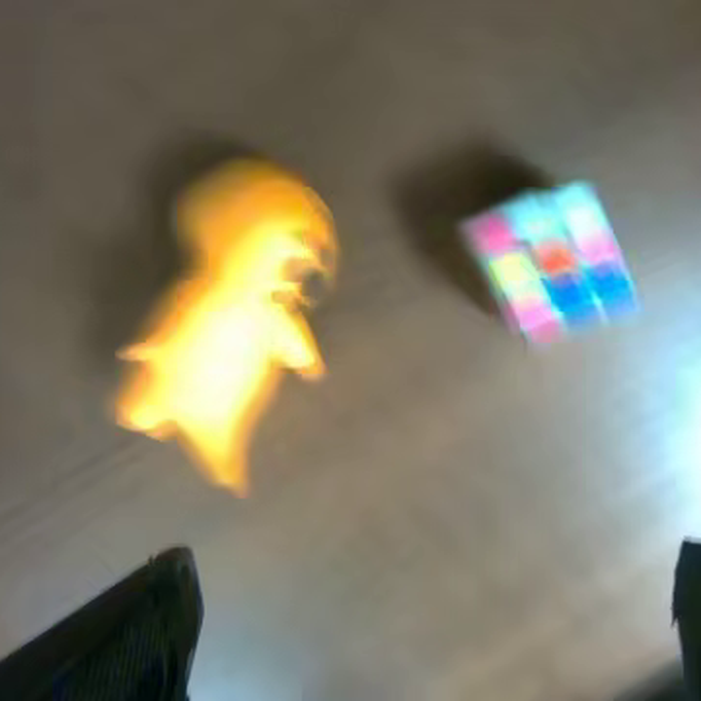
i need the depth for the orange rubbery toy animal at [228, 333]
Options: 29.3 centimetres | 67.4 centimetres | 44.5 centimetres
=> 29.3 centimetres
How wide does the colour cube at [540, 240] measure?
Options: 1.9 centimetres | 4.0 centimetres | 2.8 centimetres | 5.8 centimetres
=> 5.8 centimetres
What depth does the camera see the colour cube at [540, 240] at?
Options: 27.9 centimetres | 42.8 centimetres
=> 27.9 centimetres
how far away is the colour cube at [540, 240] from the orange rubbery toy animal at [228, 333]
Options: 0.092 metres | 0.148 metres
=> 0.148 metres
